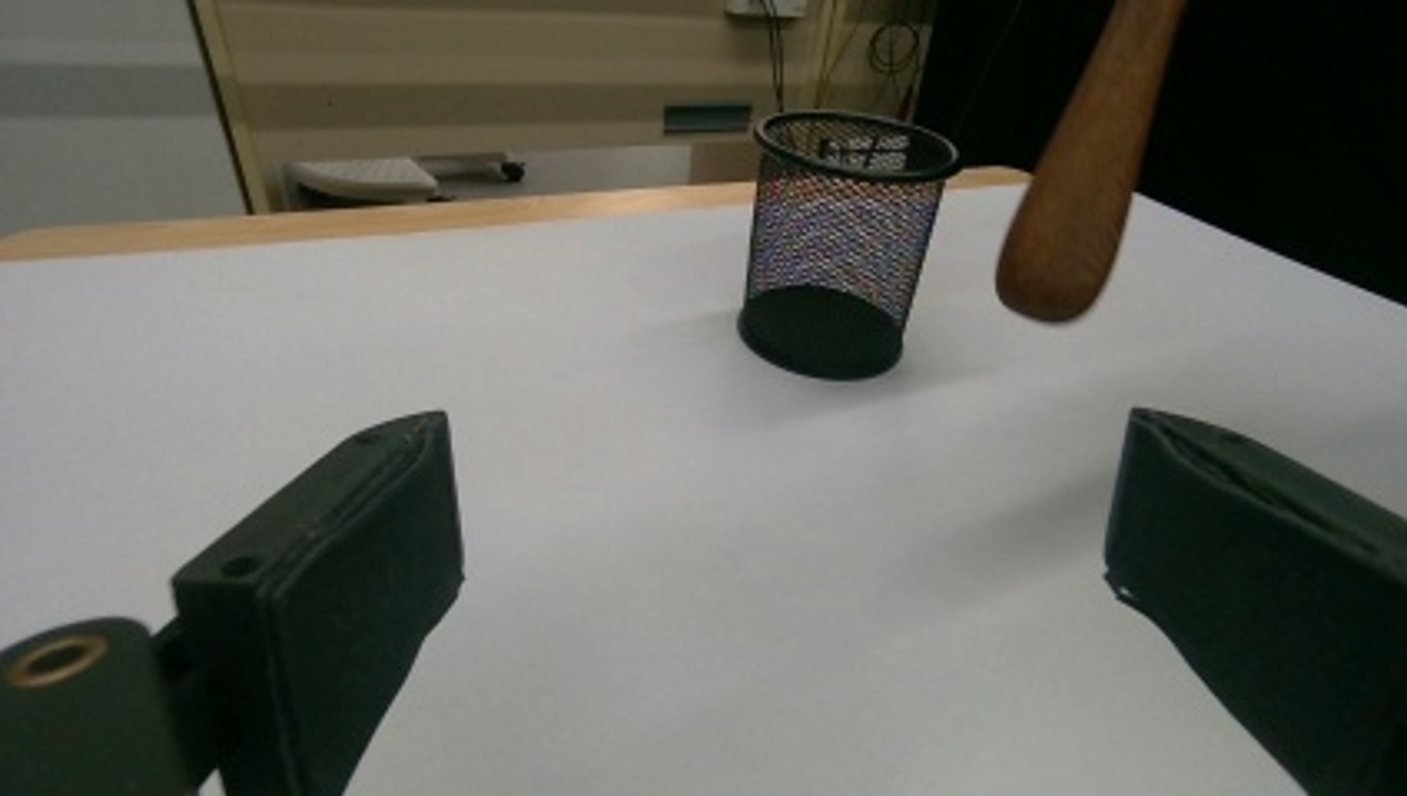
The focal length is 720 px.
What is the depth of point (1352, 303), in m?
0.467
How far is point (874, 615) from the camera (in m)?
0.224
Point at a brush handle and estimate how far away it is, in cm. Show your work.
Location: (1083, 157)
Opposite edges: (1048, 139), (1137, 169)
Apparent span = √((1137 − 1048)² + (169 − 139)²) = 94 px
True span ≈ 2.6 cm
Depth = focal length × true span ÷ apparent span = 720 × 2.6 ÷ 94 = 19.9 cm
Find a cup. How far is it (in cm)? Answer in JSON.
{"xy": [847, 243], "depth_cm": 29.7}
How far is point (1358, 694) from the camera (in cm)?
6.3
